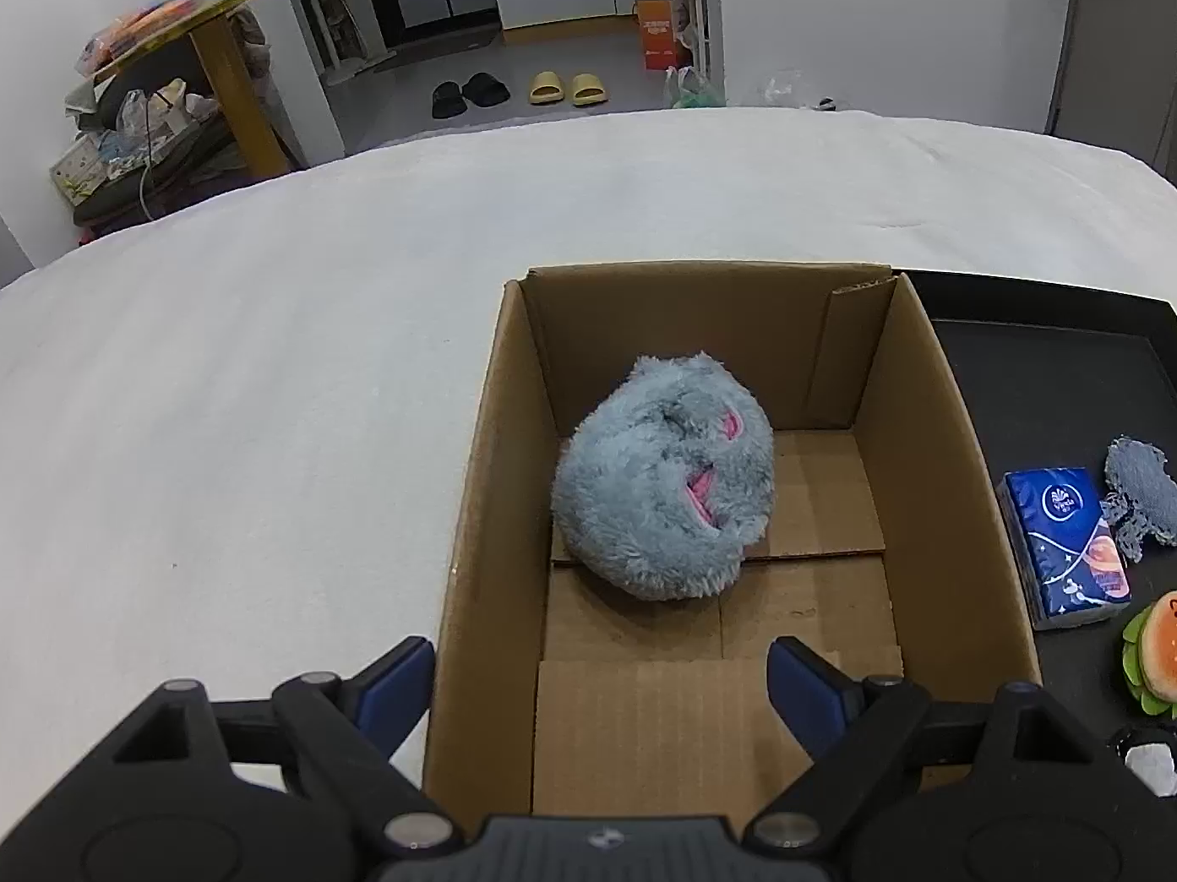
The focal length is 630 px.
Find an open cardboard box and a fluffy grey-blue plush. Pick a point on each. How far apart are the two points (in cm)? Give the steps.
Open cardboard box: at (905, 458), depth ~ 22.2 cm
Fluffy grey-blue plush: at (664, 494), depth ~ 20.6 cm
Difference in the image plane ~ 9.7 cm
Depth difference = 22.2 - 20.6 = 1.6 cm
Distance = sqrt(difference in the image plane**2 + depth difference**2) = sqrt(9.7**2 + 1.6**2) = 9.8 cm
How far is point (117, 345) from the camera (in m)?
0.468
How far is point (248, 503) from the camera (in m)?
0.325
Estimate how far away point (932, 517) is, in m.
0.201
